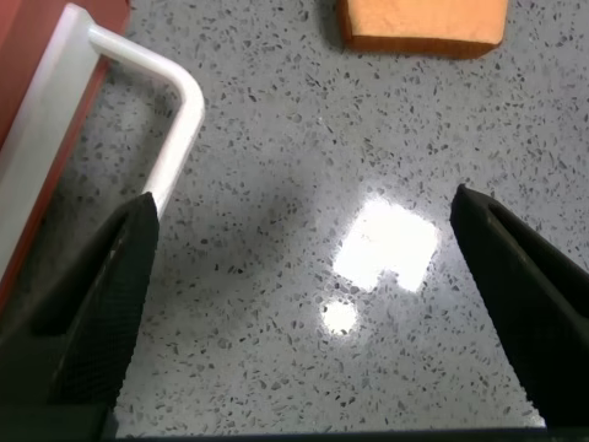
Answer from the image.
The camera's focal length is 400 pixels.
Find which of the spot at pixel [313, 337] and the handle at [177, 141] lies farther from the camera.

the spot at pixel [313, 337]

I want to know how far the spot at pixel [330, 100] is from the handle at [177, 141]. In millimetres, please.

90 mm

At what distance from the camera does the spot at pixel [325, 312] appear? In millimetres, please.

208 mm

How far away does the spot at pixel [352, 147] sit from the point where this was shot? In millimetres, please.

207 mm

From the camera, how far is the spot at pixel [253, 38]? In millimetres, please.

196 mm

